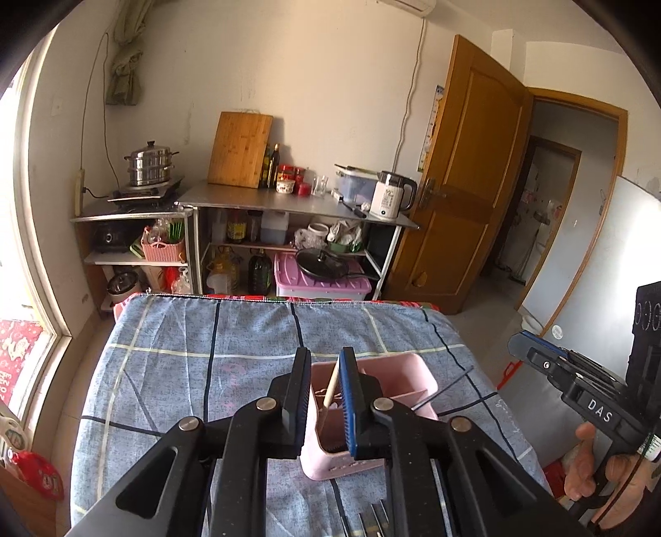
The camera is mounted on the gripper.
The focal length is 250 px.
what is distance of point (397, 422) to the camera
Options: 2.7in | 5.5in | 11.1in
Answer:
2.7in
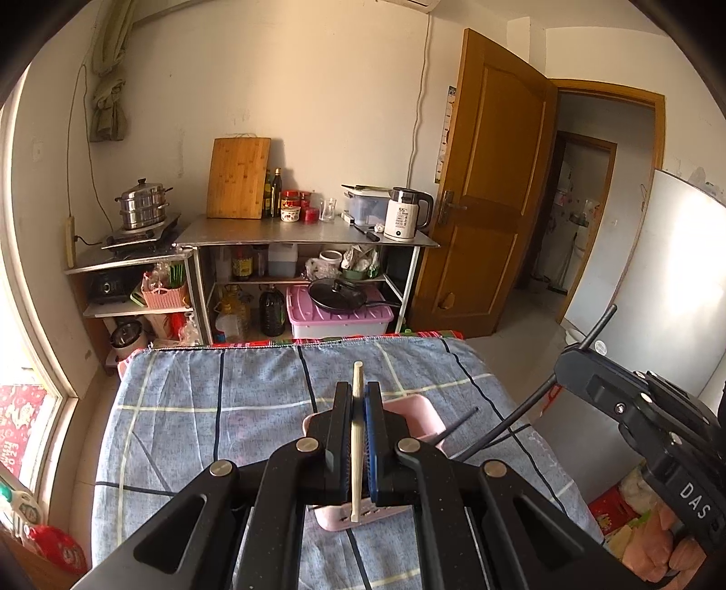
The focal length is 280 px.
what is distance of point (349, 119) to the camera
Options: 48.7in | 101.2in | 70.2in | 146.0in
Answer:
48.7in
